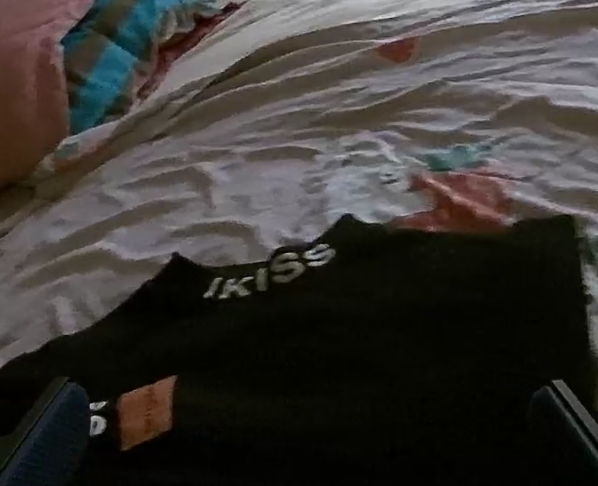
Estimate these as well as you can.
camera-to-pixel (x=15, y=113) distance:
68 cm
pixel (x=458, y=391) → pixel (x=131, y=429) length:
19 cm
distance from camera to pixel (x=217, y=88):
66 cm
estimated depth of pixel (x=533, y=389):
21 cm
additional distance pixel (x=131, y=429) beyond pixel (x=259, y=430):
4 cm
